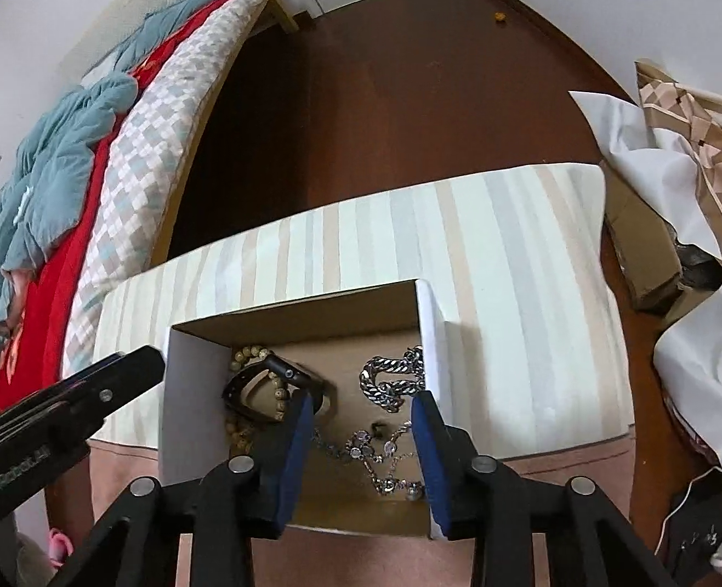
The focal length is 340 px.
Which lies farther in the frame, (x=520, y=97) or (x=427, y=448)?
(x=520, y=97)

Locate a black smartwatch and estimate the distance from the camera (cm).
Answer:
(259, 385), 24.8 cm

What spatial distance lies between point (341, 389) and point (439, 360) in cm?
9.3

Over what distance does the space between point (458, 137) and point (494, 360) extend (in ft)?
2.665

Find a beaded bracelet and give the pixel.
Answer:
(248, 353)

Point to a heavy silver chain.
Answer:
[391,383]

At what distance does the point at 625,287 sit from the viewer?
1.784 feet

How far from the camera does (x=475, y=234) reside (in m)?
0.232

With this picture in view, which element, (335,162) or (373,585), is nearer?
(373,585)

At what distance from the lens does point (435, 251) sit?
0.239 m

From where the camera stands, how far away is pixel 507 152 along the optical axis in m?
0.764

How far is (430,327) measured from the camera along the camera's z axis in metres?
0.147

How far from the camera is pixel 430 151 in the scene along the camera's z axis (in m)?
0.846

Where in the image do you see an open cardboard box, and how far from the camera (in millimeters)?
[188,374], 217 millimeters

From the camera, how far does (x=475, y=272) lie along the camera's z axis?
22.3 cm

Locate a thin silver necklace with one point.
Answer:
(369,451)

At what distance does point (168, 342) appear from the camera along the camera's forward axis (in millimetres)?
206

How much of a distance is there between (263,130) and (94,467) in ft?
4.014

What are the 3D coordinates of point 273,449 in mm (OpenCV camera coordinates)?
(-23, 41, 81)

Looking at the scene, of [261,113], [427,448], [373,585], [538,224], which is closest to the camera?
[427,448]

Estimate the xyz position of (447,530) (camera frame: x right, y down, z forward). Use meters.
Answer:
(0.020, 0.054, 0.061)

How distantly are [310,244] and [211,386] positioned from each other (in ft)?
0.463
